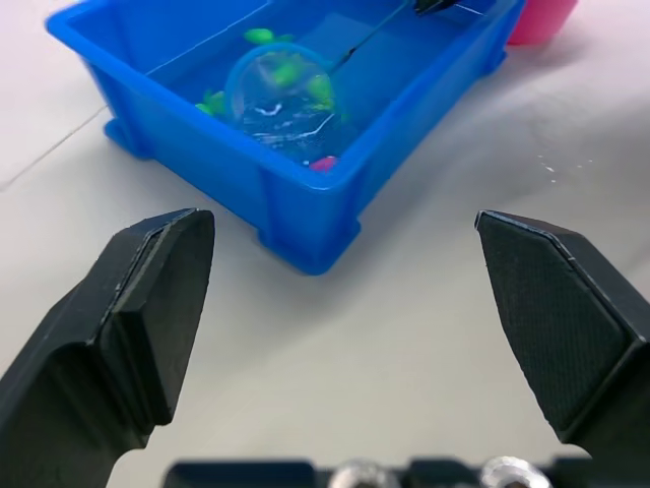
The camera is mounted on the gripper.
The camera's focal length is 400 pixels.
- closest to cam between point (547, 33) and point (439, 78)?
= point (439, 78)
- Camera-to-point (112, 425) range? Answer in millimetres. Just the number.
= 61
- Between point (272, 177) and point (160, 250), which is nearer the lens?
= point (160, 250)
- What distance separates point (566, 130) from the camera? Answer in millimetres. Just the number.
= 282
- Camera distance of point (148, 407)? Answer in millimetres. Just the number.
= 66
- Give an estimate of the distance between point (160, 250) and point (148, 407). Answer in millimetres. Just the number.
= 26
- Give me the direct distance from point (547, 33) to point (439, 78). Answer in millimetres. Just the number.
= 212
